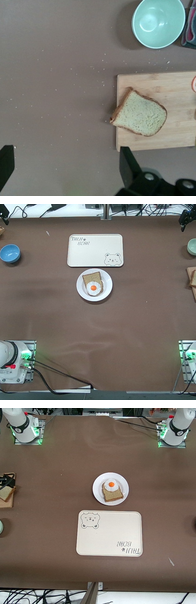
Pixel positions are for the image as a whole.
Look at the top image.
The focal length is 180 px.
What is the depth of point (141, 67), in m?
0.488
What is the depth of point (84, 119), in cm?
52.4
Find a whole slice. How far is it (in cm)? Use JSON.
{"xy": [138, 113], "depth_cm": 49.1}
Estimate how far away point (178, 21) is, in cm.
40.9
